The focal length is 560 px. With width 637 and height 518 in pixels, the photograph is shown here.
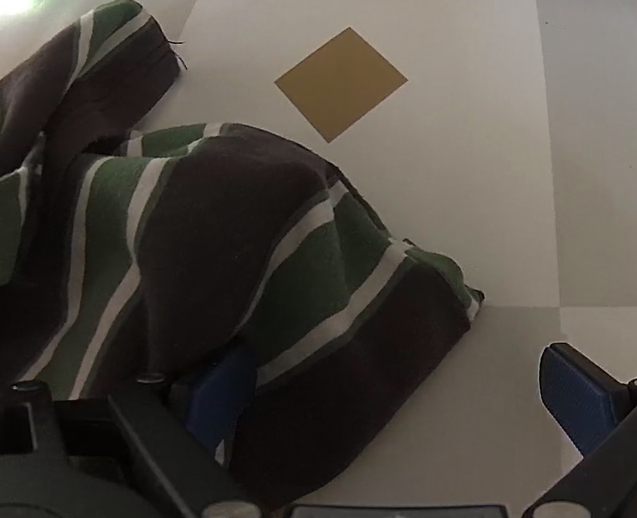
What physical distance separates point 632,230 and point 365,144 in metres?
0.104

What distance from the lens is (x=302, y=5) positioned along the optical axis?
252 millimetres

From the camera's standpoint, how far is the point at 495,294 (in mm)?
177

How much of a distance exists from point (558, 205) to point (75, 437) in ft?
0.550

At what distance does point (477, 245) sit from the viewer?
0.185 meters

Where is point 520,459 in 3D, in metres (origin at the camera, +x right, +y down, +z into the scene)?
(0.058, 0.061, 0.153)

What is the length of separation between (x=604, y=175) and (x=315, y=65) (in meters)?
0.128

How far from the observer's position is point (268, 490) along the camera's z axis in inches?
5.35

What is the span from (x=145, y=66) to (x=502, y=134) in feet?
0.488

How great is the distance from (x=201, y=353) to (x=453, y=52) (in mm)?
169

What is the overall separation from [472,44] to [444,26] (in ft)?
0.055

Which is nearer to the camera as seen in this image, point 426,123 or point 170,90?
point 426,123

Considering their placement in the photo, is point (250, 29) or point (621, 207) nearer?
point (621, 207)

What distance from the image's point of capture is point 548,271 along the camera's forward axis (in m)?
0.176

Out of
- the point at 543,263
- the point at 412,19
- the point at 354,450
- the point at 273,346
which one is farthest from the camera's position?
the point at 412,19

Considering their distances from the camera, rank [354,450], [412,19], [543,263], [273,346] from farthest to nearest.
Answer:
[412,19] > [543,263] > [354,450] > [273,346]

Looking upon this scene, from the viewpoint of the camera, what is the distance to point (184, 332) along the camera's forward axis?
12.2 cm

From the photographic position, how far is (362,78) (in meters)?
0.224

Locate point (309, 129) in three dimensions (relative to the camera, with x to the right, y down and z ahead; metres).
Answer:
(-0.004, -0.051, 0.218)

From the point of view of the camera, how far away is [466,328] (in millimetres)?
168

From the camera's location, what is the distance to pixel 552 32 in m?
0.217

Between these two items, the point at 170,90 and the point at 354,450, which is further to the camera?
the point at 170,90

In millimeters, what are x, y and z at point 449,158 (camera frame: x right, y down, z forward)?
(48, -37, 201)
